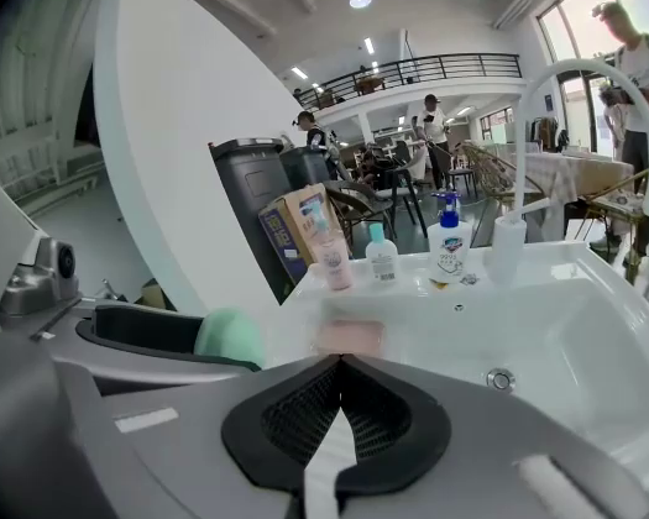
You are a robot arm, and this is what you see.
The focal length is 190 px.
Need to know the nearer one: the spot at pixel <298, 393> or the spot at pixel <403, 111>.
the spot at pixel <298, 393>

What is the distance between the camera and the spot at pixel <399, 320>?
35 cm

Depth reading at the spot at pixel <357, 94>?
430 cm

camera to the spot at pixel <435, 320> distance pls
32 cm

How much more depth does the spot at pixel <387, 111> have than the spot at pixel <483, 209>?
253 cm

